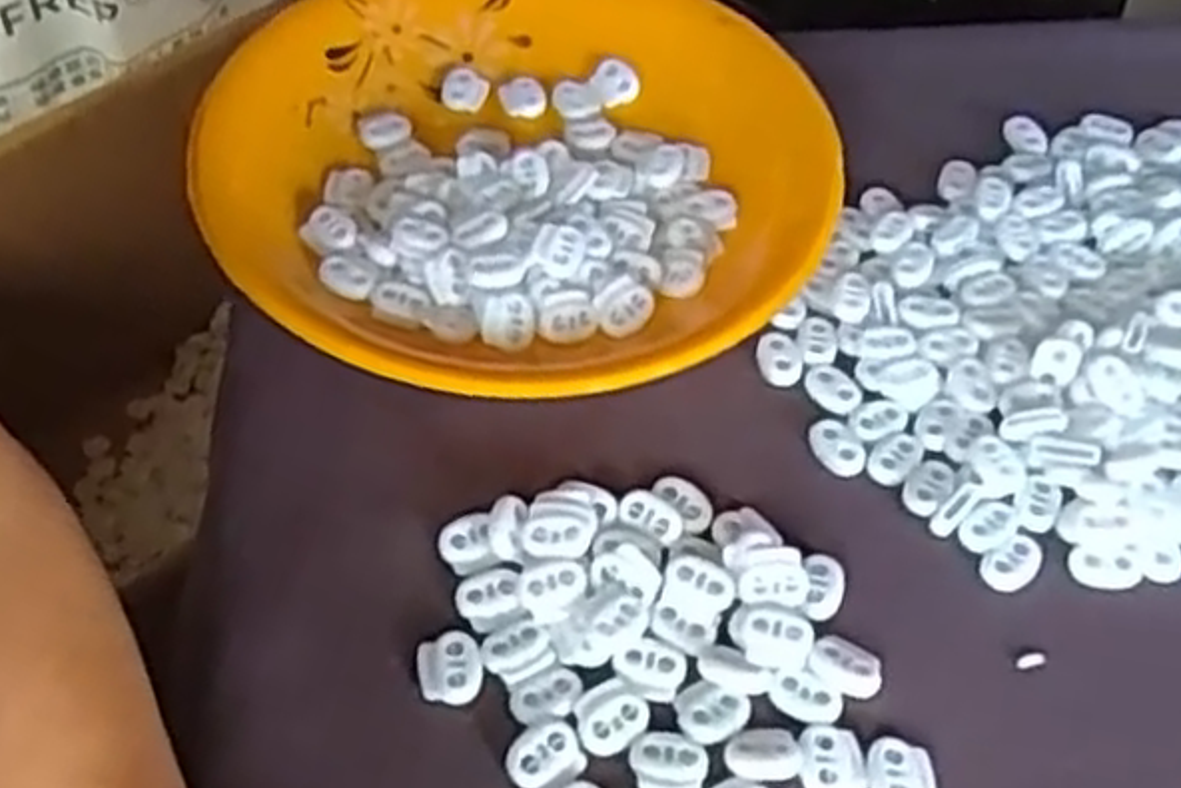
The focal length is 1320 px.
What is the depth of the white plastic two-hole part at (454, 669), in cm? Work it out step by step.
Opposite edges: (450, 631), (450, 707)
Real size ≈ 2.3 cm
Size in the image = 707 - 631 = 76 px
Distance from the camera = focal length × real size / size in the image = 1320 × 2.3 / 76 = 39.9 cm
